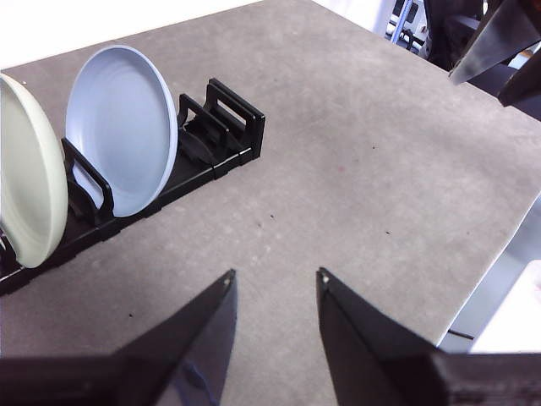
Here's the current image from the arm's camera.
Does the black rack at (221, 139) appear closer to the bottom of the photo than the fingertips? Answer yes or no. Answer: no
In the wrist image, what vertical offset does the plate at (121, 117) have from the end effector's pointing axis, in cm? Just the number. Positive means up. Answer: +0.4
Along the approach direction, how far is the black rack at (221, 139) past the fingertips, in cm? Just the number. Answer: 42.0
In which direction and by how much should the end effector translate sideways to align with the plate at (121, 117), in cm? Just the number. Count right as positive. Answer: -19.4
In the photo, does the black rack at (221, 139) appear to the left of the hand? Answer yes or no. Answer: yes
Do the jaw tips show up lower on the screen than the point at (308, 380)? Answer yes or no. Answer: no
